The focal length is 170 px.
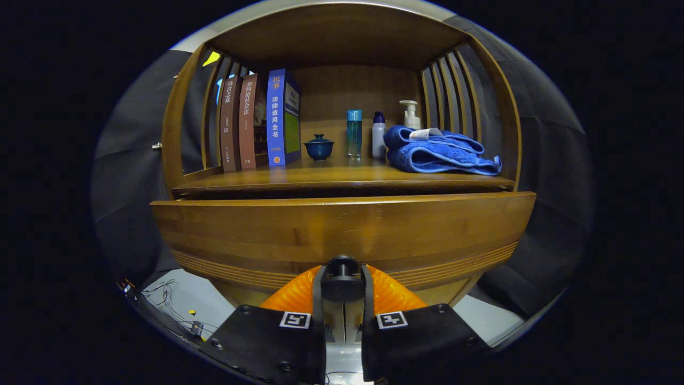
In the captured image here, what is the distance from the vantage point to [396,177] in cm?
19.1

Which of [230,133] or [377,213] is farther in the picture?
[230,133]

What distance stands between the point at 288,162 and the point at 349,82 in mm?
353

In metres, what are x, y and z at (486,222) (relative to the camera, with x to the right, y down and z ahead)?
(0.153, 0.028, 0.143)

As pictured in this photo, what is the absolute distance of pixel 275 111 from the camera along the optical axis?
0.310 meters

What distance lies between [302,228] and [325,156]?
1.009 ft

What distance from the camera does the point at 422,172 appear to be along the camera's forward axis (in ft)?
0.710

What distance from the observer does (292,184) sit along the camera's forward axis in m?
0.171

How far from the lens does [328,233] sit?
0.139 meters

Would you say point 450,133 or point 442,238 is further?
point 450,133

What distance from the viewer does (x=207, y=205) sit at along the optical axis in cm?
13.0

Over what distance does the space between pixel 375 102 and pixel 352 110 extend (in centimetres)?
14.7

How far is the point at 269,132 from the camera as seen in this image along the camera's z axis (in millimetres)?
328

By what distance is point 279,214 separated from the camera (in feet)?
0.435

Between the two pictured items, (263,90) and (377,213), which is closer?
(377,213)

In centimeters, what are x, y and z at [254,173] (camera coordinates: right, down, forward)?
(-15.0, -4.9, 25.6)

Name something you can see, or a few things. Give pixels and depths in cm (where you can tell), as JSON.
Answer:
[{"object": "pump dispenser", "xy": [410, 114], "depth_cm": 38.1}, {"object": "teal bottle", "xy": [354, 133], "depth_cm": 39.6}, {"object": "small dark blue lidded cup", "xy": [319, 146], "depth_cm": 38.7}, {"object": "wooden countertop", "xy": [331, 176]}, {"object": "folded blue towel", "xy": [441, 153], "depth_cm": 20.9}, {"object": "white bottle", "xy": [379, 136]}]

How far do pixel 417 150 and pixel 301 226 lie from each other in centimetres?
17.8
